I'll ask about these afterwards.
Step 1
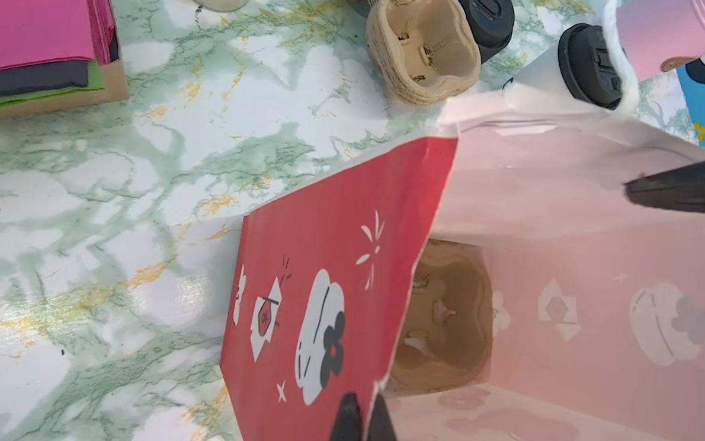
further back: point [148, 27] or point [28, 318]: Point [148, 27]
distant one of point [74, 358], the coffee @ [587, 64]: The coffee @ [587, 64]
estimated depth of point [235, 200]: 33.1 centimeters
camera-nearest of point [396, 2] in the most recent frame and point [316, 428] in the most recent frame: Point [316, 428] in the most recent frame
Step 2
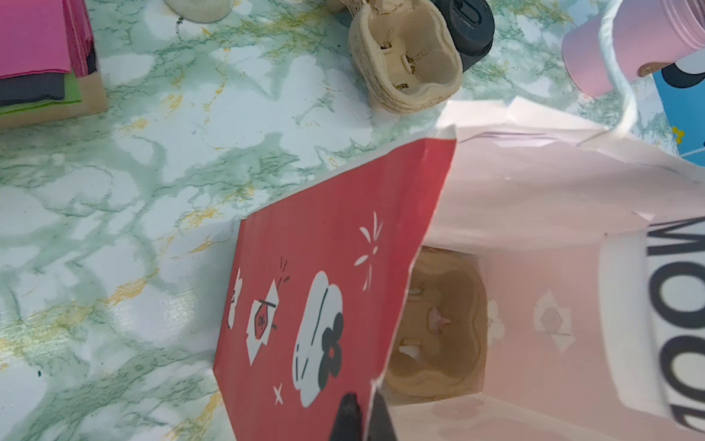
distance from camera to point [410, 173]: 9.6 centimeters
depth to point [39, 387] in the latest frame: 26.4 centimeters
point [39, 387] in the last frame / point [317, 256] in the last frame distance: 24.1 centimeters
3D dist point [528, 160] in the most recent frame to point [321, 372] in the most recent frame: 9.0 centimeters
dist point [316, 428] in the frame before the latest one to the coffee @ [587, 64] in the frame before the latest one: 39.0 centimeters
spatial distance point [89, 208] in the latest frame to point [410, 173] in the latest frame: 28.0 centimeters
